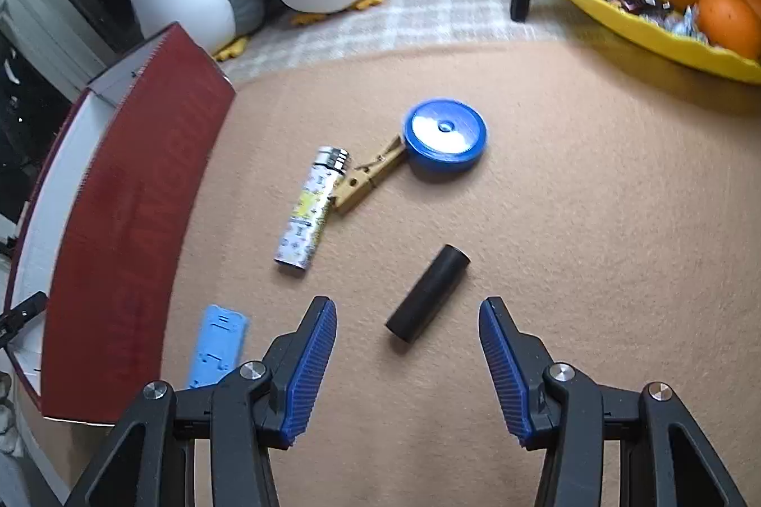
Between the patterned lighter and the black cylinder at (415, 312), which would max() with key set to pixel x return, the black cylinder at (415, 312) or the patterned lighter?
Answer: the black cylinder
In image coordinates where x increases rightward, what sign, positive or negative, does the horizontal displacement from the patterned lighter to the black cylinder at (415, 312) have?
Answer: positive
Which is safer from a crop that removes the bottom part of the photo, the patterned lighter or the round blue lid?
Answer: the round blue lid
